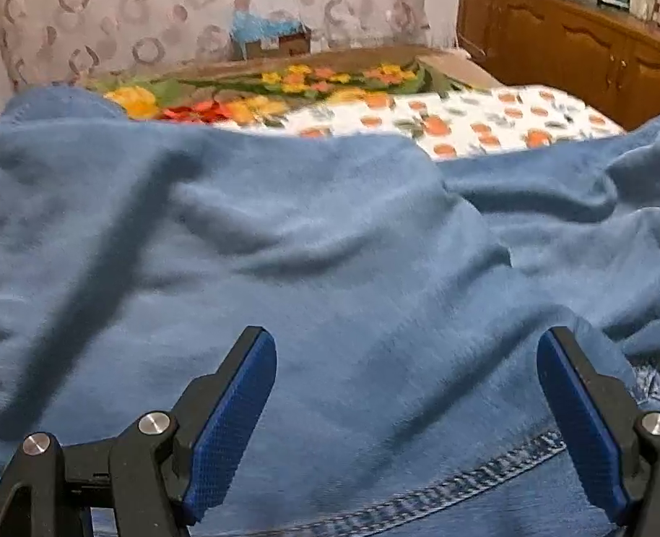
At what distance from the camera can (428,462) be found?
15.1cm

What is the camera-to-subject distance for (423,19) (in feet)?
6.339

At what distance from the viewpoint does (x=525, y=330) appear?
0.579ft

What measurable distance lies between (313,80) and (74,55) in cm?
128.2

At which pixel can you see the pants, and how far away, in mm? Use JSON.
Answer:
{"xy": [345, 288], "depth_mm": 200}

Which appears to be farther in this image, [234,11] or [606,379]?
[234,11]

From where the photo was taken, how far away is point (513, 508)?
0.434ft

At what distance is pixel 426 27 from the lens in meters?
1.962

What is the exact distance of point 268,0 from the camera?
1.733 metres

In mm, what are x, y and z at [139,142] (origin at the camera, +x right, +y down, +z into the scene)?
(-87, -53, 181)

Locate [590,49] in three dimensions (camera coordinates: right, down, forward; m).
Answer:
(0.897, -0.765, 1.230)

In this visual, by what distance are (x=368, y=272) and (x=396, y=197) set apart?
0.044 m

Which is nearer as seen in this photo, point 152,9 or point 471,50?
point 152,9

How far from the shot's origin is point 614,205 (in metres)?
0.240

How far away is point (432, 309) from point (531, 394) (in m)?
0.056

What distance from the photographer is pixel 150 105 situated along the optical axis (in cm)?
110.5

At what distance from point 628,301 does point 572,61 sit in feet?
5.166

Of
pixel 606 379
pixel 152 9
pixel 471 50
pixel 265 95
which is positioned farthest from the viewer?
pixel 471 50
